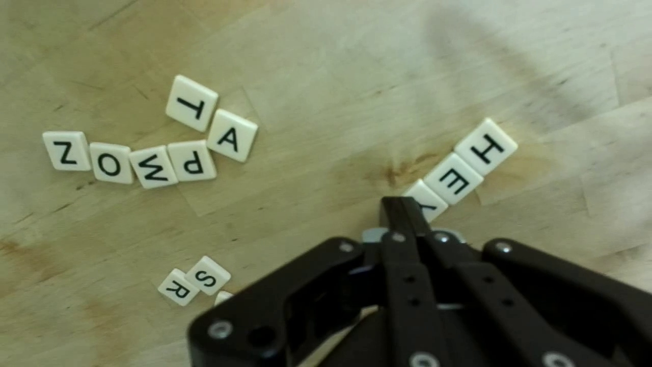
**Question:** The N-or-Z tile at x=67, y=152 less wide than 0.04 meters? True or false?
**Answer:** true

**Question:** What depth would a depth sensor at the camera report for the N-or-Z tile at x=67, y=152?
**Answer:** 0.176 meters

